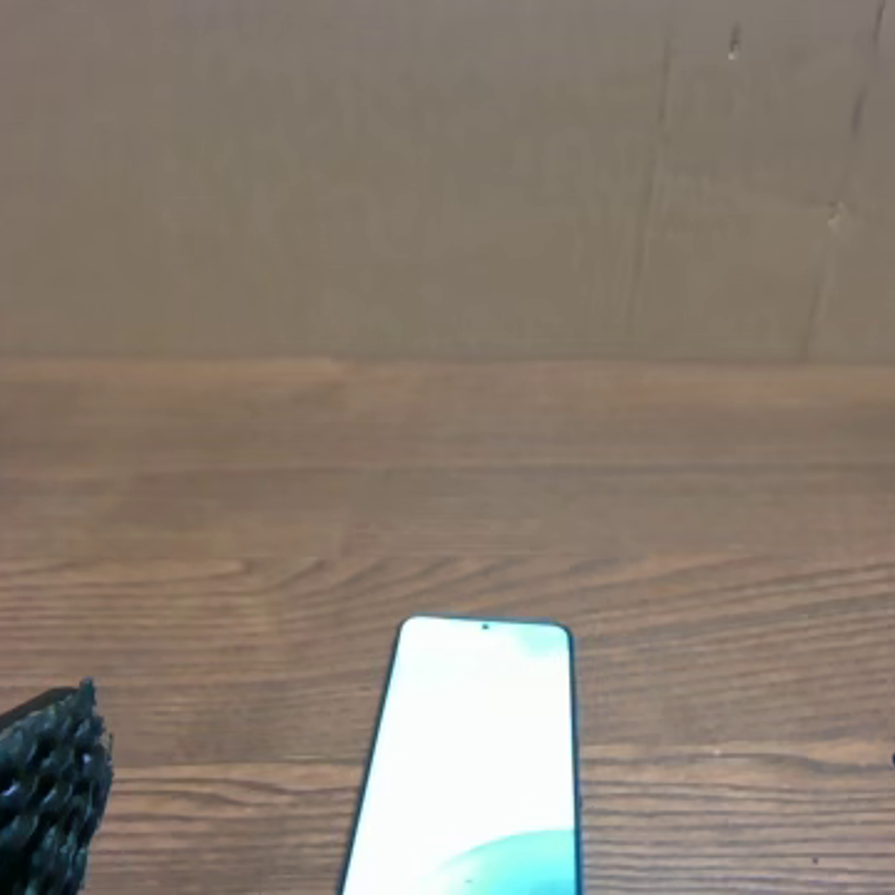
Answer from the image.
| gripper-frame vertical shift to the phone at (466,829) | down by 15.7 cm |
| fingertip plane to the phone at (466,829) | 11.2 cm |
